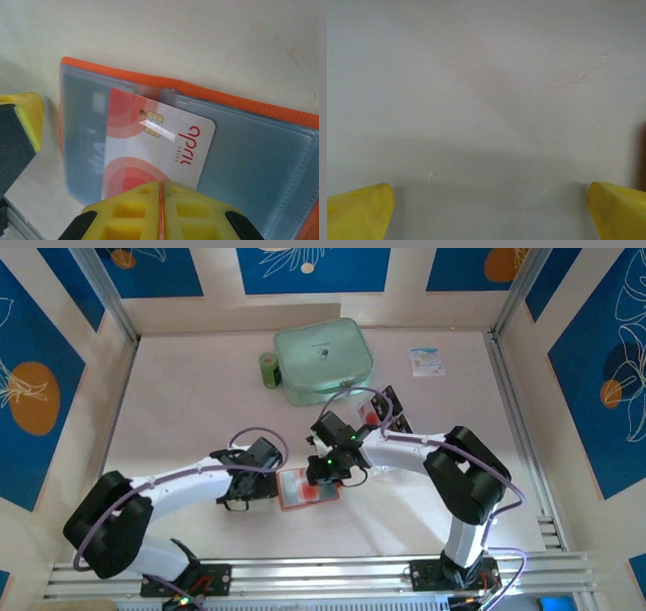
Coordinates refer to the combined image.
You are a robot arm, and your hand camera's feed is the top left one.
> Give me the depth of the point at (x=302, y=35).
6.8 centimeters
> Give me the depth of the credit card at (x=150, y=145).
10.8 centimeters
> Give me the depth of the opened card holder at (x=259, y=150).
8.2 centimeters
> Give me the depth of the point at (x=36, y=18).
13.4 centimeters
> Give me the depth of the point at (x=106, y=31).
10.8 centimeters
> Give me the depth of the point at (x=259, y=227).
8.9 centimeters
